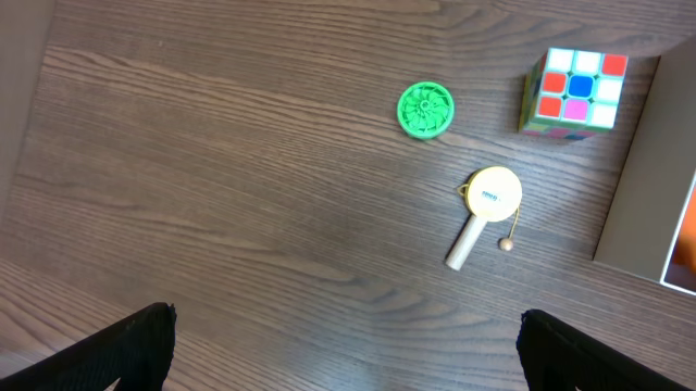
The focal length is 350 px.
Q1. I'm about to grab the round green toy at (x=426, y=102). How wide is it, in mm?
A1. Approximately 51mm.

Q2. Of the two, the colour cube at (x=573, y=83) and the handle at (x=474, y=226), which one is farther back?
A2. Farther: the handle

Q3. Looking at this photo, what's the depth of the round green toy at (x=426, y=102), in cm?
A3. It's 32.0cm away.

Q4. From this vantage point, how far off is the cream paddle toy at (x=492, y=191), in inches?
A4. Close to 12.4in.

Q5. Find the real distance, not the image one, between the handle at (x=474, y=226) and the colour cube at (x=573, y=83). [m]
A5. It comes to 0.138m.

